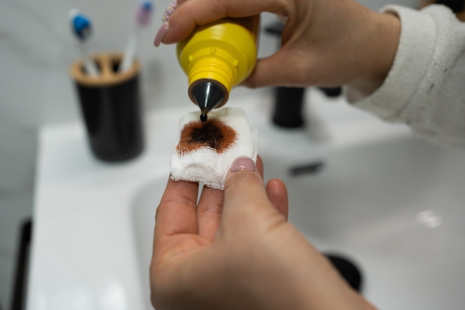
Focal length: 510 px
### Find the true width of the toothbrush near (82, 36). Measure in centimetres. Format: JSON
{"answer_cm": 1.1}

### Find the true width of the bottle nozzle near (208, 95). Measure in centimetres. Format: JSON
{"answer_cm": 2.3}

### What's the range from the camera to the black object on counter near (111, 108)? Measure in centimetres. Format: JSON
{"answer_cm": 49.3}

